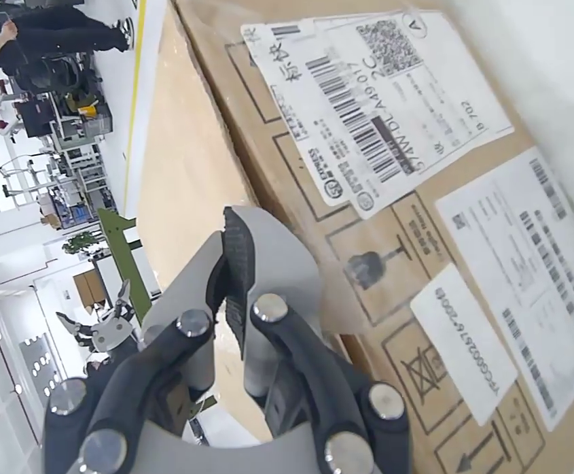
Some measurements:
Work out whether point (559, 312) or point (87, 247) is the more distant one. point (87, 247)
How much further from the camera does point (20, 138) appear to be than point (118, 111), in metres? ~1.26 meters
Range to point (26, 182), in metres? ~5.00 meters
